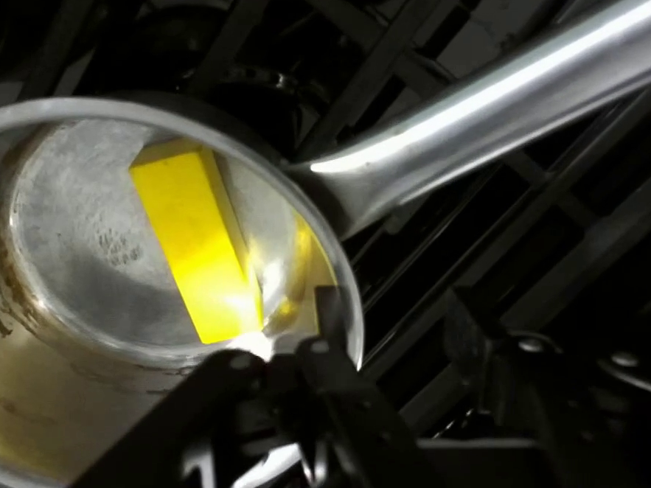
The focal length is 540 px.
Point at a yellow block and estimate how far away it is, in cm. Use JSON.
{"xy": [197, 244], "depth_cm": 20.7}
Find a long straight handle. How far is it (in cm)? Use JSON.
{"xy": [500, 99], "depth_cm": 13.6}
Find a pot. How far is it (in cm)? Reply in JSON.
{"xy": [65, 203], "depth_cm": 22.1}
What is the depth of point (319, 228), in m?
0.15
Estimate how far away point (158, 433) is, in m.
0.10
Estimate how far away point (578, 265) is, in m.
0.27
